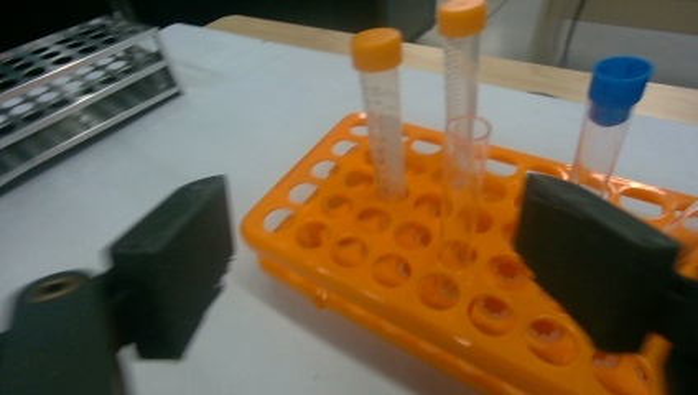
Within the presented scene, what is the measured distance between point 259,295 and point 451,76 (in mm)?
163

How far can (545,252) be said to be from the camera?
8.4cm

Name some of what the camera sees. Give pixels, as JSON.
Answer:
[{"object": "uncapped clear tube", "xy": [466, 176]}]

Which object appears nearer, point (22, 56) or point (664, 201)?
point (664, 201)

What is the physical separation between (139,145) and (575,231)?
0.37 metres

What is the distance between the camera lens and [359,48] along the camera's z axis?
0.460 ft

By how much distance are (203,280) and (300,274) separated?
3.94 inches

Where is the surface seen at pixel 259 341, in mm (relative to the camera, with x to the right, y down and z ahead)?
(-49, 79, 196)

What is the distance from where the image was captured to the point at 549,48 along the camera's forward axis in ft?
4.53

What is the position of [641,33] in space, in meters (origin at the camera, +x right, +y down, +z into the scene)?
(1.483, -0.828, 1.800)

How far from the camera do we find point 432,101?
34.1 cm

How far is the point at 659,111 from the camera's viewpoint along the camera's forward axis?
328mm

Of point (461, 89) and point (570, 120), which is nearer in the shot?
point (461, 89)

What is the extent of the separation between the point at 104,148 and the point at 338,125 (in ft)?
0.81

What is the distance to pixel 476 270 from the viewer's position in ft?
0.52

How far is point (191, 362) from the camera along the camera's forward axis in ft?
0.63

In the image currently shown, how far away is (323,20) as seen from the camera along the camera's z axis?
1.36 m

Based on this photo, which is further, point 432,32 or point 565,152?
point 432,32
